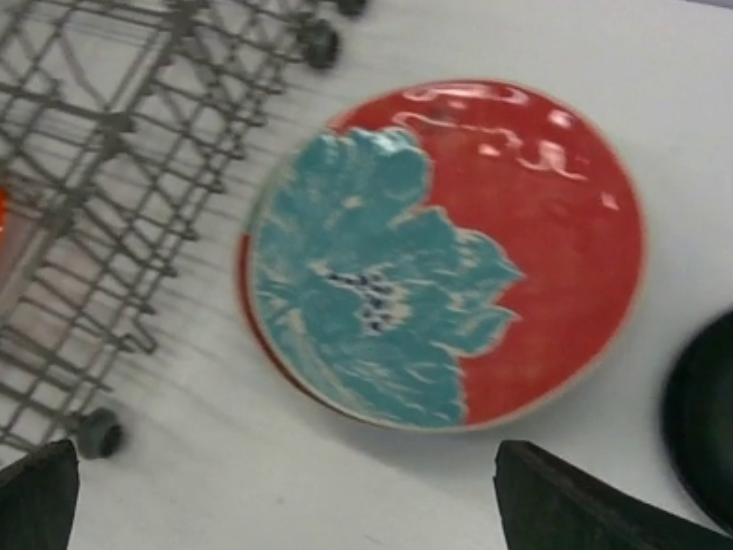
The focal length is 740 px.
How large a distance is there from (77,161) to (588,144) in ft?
1.258

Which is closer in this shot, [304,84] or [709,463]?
[709,463]

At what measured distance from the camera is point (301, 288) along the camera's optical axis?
423 millimetres

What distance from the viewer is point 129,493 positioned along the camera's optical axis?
1.521 ft

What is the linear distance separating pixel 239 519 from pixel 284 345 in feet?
0.421

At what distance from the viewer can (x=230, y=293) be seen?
512 millimetres

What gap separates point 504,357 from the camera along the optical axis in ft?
1.270

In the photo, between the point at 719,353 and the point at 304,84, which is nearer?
the point at 719,353

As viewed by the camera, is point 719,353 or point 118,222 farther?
point 118,222

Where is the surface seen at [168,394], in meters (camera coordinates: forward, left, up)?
(0.489, 0.136, -0.082)

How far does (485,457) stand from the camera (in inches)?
17.24

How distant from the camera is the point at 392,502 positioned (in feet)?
1.428

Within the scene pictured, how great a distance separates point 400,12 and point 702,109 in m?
0.227

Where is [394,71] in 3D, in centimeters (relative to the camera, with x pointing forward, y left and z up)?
(56.4, -1.9, 14.9)

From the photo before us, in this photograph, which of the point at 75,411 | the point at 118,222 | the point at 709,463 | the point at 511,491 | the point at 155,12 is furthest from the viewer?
the point at 155,12

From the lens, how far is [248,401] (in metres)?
0.477

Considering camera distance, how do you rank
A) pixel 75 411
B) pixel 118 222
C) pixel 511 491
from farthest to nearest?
pixel 118 222, pixel 75 411, pixel 511 491

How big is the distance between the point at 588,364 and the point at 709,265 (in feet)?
0.487

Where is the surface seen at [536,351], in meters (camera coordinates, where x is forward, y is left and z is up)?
(0.382, -0.086, -0.040)

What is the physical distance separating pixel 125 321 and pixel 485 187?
0.265 metres

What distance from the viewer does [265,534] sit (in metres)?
0.439

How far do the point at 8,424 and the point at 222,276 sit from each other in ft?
0.611

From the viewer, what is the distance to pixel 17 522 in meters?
0.107
